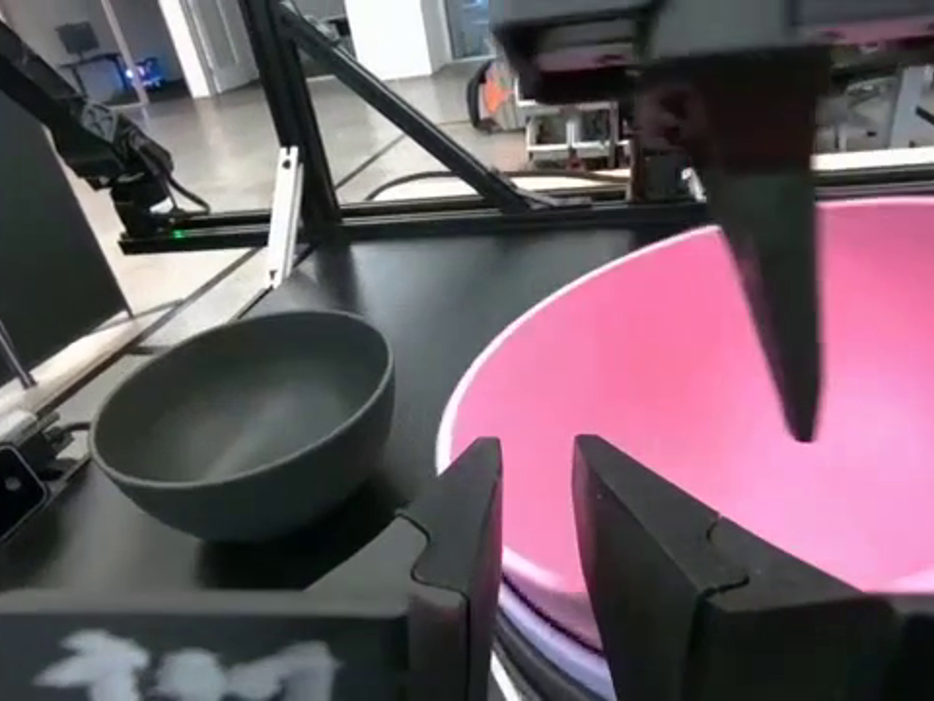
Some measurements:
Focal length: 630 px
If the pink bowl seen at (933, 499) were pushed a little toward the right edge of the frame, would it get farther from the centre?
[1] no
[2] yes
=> 2
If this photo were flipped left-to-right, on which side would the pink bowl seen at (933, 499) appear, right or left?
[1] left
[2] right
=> 1
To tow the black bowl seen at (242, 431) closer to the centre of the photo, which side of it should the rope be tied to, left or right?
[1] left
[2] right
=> 2
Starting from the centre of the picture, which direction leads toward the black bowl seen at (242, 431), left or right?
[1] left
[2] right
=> 1
